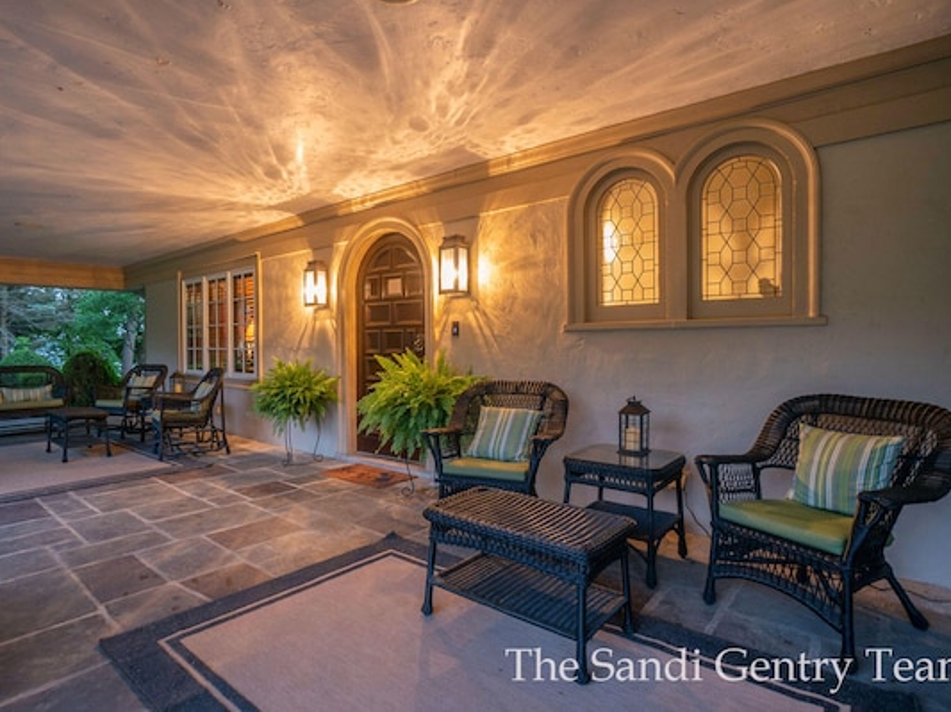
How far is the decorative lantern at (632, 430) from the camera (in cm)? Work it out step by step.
Edge pixels: (634, 396), (633, 456)
Actual size ≈ 35.7 cm
Apparent size = √((634 - 633)² + (456 - 396)²) = 60 px
Focal length ≈ 550 px
Depth = focal length · actual size / apparent size = 550 · 35.7 / 60 = 327.2 cm
